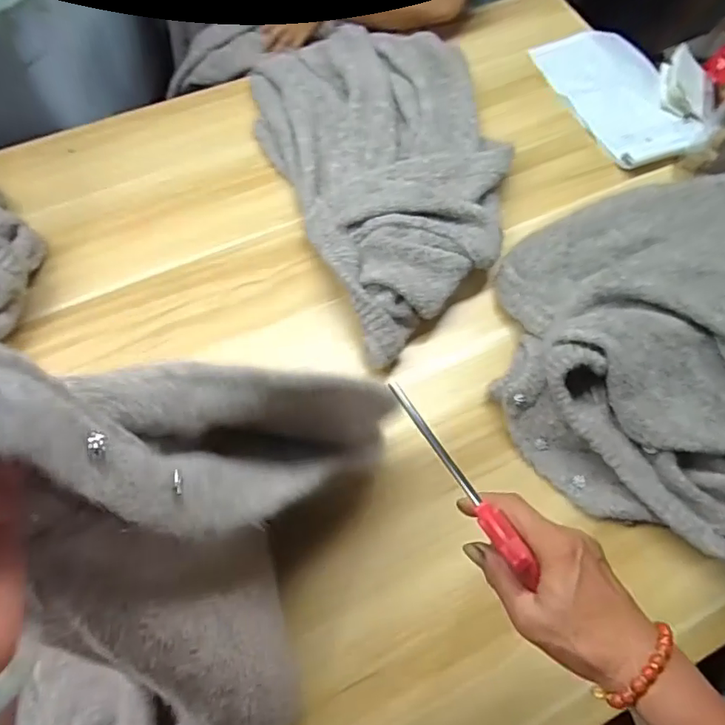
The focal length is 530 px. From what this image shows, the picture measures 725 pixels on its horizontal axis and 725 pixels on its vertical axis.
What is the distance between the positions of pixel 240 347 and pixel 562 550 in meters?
0.47

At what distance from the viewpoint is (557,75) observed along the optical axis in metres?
0.91

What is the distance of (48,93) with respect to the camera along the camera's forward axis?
3.305 feet

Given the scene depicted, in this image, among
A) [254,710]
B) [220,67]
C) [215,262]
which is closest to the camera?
[254,710]

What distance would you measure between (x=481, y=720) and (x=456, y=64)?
0.89 m

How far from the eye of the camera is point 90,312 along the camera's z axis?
0.69 m

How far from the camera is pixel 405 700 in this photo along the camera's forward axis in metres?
0.52

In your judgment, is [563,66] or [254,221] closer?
[254,221]

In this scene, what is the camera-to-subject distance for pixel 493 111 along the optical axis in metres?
0.87

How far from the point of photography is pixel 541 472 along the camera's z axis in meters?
0.61

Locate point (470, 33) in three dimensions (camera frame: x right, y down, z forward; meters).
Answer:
(0.206, -0.624, 1.002)

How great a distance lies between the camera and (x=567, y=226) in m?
0.71

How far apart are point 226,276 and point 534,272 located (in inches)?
16.46

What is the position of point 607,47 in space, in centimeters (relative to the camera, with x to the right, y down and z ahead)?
(43.0, -55.4, 93.0)

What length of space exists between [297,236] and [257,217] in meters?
0.09

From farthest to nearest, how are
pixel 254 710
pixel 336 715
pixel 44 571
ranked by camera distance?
pixel 336 715 > pixel 254 710 > pixel 44 571

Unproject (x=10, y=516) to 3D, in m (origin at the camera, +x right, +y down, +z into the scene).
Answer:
(-0.161, 0.070, 0.242)

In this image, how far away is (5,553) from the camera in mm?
234

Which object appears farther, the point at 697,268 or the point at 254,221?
the point at 254,221

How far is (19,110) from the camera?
0.98 metres

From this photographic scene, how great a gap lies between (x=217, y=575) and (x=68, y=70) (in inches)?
41.78

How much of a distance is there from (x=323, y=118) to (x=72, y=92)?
605 millimetres

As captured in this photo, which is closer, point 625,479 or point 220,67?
point 625,479
